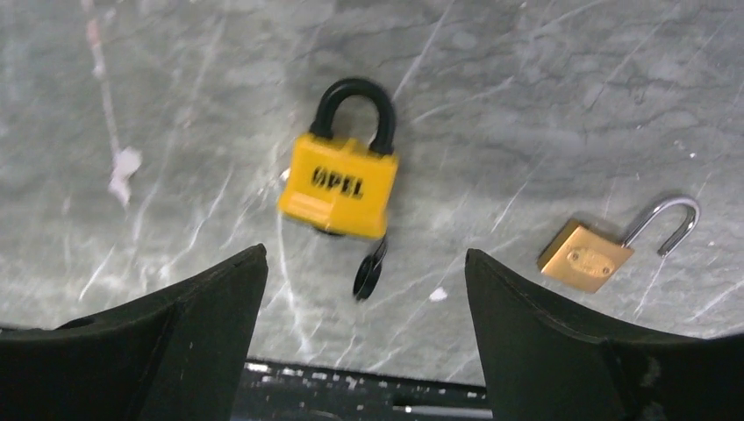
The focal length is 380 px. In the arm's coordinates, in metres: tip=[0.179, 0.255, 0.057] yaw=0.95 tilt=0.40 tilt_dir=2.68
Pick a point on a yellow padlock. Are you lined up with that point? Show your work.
Yellow padlock: pixel (340, 188)
Where the gripper would land: (368, 234)
Error right in the picture ~ -0.012 m
Error up in the picture ~ 0.020 m
Picture right, in the arm's axes = (cos(yaw), sin(yaw)) = (cos(0.95), sin(0.95)) = (0.582, 0.813)
Picture up, in the arm's axes = (-sin(yaw), cos(yaw)) = (-0.813, 0.582)
Move = error right * picture right + error up * picture up = -0.012 * (0.582, 0.813) + 0.020 * (-0.813, 0.582) = (-0.023, 0.002) m
New position = tip + move = (0.179, 0.255) + (-0.023, 0.002) = (0.156, 0.257) m
Length of the move = sqrt((-0.023)**2 + 0.002**2) = 0.023 m
Lined up (within 0.02 m)? 0.023 >= 0.02, so no
